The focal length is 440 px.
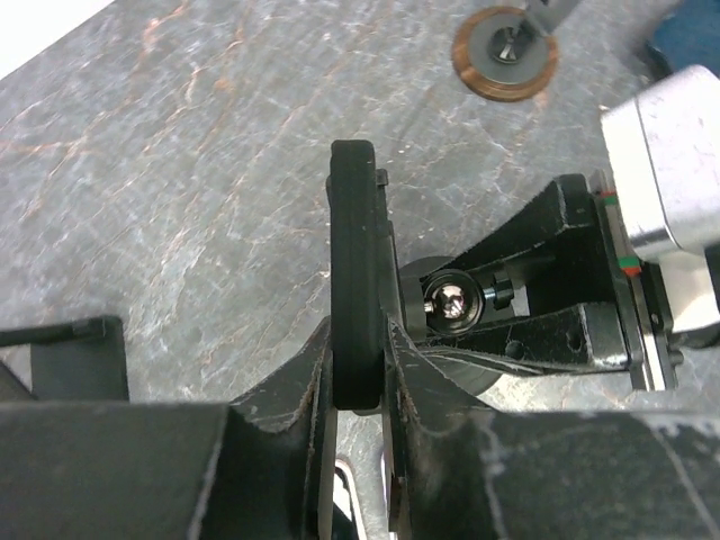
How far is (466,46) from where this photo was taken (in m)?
0.390

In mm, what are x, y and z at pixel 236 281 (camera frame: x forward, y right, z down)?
(361, -106, 8)

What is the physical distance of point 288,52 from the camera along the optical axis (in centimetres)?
39.9

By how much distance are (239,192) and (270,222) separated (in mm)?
38

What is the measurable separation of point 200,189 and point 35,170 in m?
0.148

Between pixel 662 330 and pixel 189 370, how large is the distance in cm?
31.9

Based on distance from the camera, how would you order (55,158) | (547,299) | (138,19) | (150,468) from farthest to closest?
(138,19) → (55,158) → (547,299) → (150,468)

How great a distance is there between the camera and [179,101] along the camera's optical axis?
39.0cm

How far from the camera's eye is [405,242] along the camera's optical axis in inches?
14.41

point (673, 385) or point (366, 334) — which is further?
point (673, 385)

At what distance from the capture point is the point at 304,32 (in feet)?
1.319

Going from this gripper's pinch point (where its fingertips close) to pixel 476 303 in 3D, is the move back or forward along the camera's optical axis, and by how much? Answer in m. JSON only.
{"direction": "forward", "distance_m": 0.038}

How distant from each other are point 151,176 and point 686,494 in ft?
1.366

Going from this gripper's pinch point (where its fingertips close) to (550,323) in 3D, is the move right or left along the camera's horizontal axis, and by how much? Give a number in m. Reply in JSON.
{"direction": "right", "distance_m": 0.070}

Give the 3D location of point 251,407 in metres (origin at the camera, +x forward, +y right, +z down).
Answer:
(0.076, -0.020, 0.023)

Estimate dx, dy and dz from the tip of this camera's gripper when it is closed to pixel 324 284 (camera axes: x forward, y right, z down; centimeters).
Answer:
(21.1, -3.2, -0.9)

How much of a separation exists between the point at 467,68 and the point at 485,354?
0.968ft

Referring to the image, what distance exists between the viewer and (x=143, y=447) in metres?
0.032

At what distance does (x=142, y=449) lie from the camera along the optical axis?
32 mm

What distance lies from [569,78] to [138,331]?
1.412 ft

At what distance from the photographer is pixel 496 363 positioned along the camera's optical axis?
19.4 cm

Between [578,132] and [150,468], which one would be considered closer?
[150,468]

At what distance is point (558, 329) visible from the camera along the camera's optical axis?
0.520 feet

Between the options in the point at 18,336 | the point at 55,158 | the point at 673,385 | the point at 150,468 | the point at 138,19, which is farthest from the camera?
the point at 138,19

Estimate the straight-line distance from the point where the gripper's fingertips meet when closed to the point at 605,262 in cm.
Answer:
8.7

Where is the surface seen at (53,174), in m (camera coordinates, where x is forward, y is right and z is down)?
(0.378, -0.271, -0.084)

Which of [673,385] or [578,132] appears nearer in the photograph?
[673,385]
